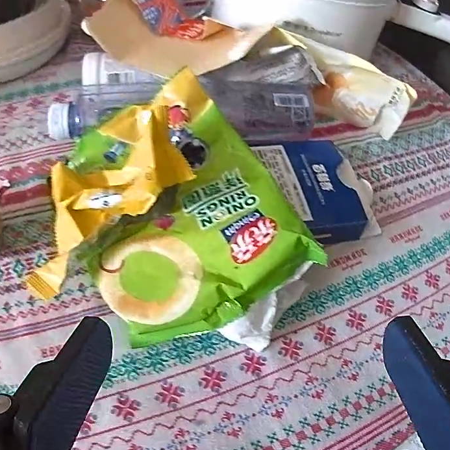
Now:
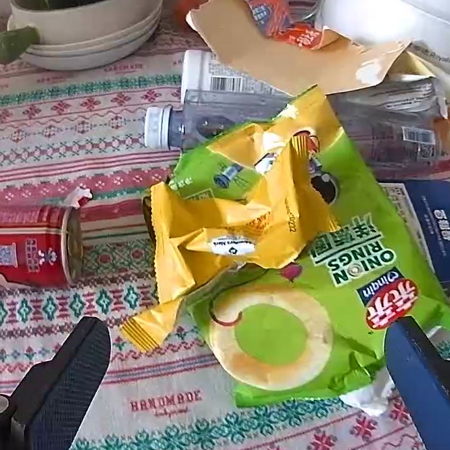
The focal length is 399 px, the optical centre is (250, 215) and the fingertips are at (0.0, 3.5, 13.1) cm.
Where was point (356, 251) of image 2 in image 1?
[222, 200]
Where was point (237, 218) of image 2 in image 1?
[116, 182]
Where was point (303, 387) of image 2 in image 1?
[179, 320]
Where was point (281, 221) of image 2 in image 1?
[142, 174]
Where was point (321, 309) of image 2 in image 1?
[190, 250]
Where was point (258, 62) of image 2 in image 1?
[147, 56]
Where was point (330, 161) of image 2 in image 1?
[199, 128]
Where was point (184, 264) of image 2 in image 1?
[74, 224]
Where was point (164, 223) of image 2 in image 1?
[58, 192]
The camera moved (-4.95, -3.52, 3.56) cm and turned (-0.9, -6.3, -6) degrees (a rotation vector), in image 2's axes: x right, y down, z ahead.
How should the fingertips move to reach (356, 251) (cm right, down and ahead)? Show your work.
In image 1: (222, 200)
Lens distortion: small
With the camera's turn undone = (222, 200) rotated by (0.9, 6.3, 6) degrees = (268, 193)
Shift in x = 268 - 356 = -88 px
Pixels from centre = 268 - 250 = 18 px
Depth = (focal length * move right - pixels from centre * move ahead) / shift = (399 * (-4.95) - 18 * 3.56) / (-88) = (-1975.05 - 64.08) / (-88) = -2039.13 / (-88) = 23.2 cm
Right of the camera ~ 6.3 cm
Down from the camera ~ 2.2 cm
From the fingertips = (right, down, depth) - fingertips = (6.3, 2.2, 23.2) - (0.0, 3.5, 13.1) = (6.3, -1.3, 10.1) cm
Is that point where the fingertips would close? no
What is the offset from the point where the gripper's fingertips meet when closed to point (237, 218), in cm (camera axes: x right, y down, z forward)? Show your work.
In image 1: (116, 182)
Lens distortion: too large to triangulate
Depth by eye ~ 21.2 cm
Right of the camera = (x - centre x) * depth / focal length = (237 - 250) * 21.2 / 399 = -0.7 cm
Down from the camera = (y - centre y) * depth / focal length = (218 - 215) * 21.2 / 399 = 0.2 cm
From the fingertips = (right, down, depth) - fingertips = (-0.7, 0.2, 21.2) - (0.0, 3.5, 13.1) = (-0.7, -3.3, 8.1) cm
Is that point where the fingertips would close? no
